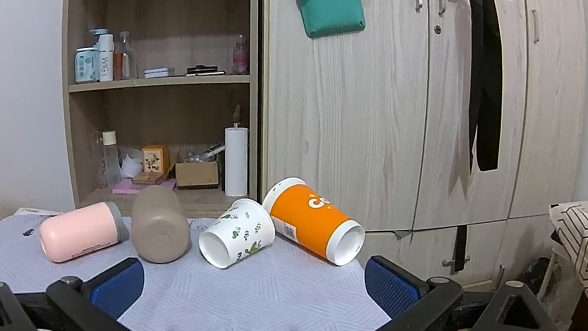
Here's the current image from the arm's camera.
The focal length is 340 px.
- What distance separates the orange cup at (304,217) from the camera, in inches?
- approximately 17.6 inches
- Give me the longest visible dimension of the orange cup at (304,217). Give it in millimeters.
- approximately 154 millimeters
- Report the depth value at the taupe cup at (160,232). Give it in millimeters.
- approximately 405 millimeters
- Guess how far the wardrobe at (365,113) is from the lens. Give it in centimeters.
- approximately 72.7 centimeters
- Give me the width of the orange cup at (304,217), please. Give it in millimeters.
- approximately 68 millimeters
